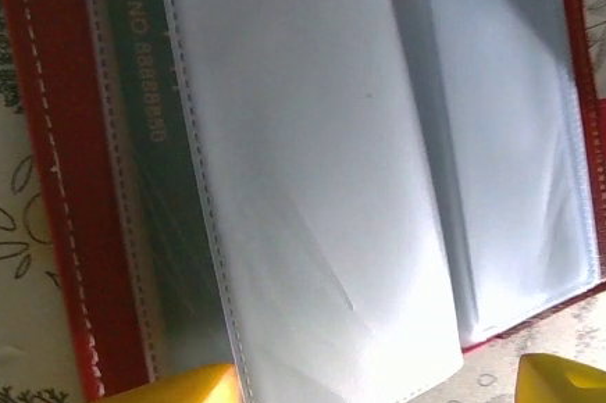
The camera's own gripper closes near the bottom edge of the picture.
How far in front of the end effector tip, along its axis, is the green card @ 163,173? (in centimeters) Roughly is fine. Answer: 2cm
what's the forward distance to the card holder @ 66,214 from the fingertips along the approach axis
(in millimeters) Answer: 12mm
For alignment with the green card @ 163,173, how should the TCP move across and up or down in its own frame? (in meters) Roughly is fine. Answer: left 0.04m, then up 0.03m
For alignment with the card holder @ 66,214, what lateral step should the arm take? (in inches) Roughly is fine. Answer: left 2in
